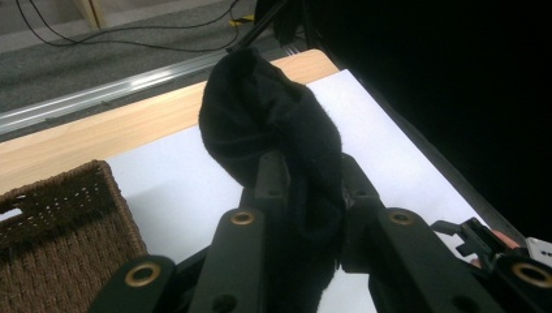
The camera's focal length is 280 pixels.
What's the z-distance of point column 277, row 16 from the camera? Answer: 150.8 centimeters from the camera.
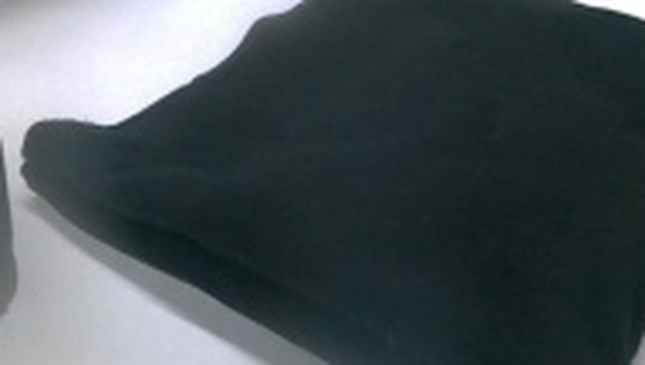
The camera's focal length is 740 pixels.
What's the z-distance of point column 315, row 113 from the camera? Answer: 26.3 centimeters from the camera.
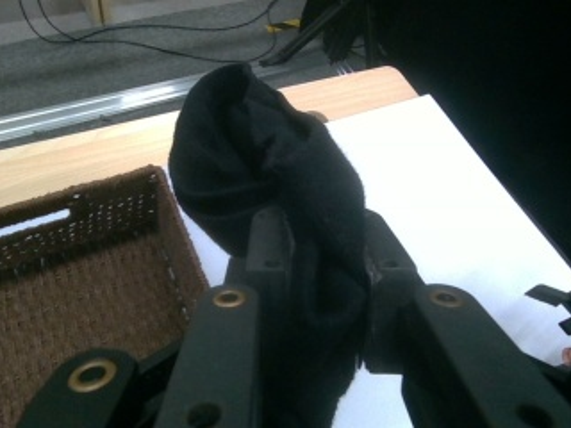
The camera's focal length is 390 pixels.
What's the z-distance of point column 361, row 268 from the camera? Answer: 8.5 centimeters from the camera.
